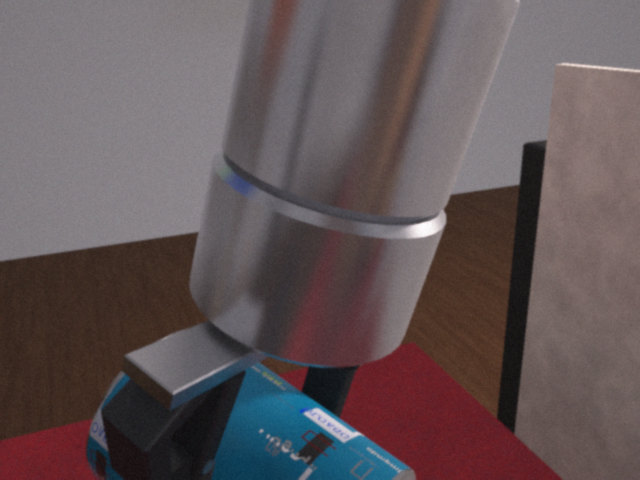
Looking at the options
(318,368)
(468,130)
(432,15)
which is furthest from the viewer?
(318,368)

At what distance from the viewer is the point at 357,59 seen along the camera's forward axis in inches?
5.43

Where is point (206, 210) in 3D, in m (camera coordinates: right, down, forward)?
(-0.033, -0.009, 0.177)

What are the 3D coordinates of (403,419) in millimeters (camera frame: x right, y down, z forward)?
(108, 231, 783)

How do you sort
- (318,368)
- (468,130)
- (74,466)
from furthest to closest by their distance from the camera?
(74,466)
(318,368)
(468,130)

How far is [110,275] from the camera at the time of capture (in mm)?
3341

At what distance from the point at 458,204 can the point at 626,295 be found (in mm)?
3614

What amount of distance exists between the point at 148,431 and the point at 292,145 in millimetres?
81

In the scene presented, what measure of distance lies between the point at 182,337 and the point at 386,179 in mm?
72

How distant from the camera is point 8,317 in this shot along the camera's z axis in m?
2.90

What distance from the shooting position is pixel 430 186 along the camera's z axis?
15.9 centimetres

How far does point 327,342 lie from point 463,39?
85 millimetres

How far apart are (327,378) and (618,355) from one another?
770 mm

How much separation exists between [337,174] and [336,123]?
0.041 ft

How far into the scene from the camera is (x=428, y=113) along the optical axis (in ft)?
0.48

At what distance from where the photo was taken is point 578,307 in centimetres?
94.1

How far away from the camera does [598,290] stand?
0.90 metres

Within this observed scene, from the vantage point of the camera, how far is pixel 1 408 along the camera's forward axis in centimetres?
222.5

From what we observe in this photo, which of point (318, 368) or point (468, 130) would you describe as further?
point (318, 368)

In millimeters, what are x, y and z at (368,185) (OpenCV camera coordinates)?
(12, -13, 150)

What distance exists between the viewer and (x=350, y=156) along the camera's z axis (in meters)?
0.15

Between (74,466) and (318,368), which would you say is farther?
(74,466)
